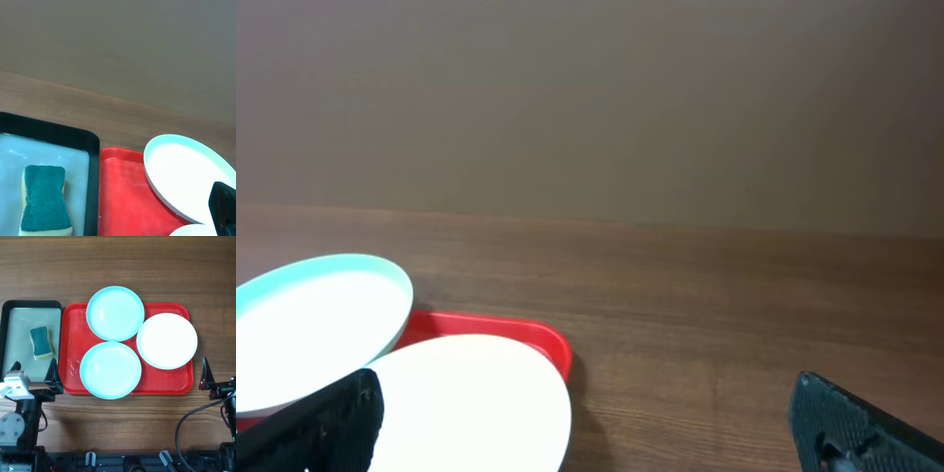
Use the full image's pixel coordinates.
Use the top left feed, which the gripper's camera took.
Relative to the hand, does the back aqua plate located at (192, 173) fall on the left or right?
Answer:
right
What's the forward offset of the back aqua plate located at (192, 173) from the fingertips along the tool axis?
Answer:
24.3 cm or so.
